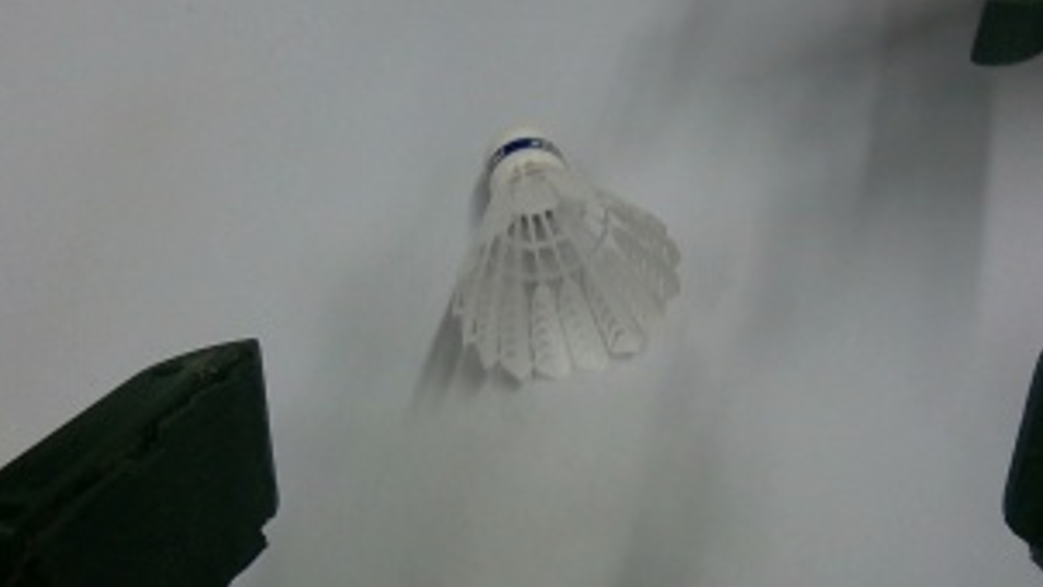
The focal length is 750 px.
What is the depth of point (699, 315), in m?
0.235
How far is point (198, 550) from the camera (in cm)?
7.4
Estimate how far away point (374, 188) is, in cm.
26.1
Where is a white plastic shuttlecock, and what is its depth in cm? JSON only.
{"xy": [568, 281], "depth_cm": 24.2}
